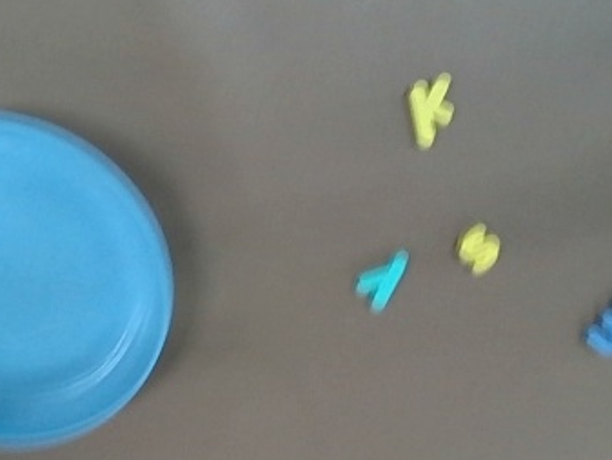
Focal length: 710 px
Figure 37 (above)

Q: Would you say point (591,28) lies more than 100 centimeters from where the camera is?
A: No
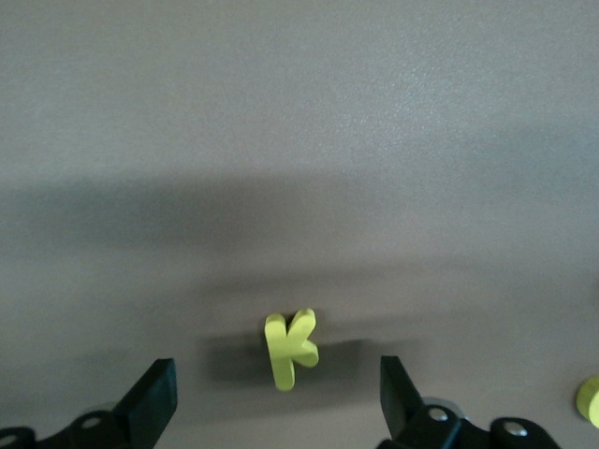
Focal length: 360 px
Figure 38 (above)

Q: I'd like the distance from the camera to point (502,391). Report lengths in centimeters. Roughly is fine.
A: It's 17 centimeters away.
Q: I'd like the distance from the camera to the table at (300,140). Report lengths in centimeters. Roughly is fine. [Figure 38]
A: I'd say 15 centimeters.
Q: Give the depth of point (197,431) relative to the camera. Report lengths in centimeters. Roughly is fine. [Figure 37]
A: 45 centimeters or so.
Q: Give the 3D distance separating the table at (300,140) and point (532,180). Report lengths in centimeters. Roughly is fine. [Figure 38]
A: Approximately 10 centimeters.
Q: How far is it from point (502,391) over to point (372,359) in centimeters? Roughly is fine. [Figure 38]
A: Close to 7 centimeters.
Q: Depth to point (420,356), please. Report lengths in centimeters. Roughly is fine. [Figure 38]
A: 17 centimeters, roughly.
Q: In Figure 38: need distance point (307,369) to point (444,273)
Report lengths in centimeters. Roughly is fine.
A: It comes to 8 centimeters.
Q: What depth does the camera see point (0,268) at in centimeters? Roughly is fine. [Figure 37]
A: 40 centimeters or so.
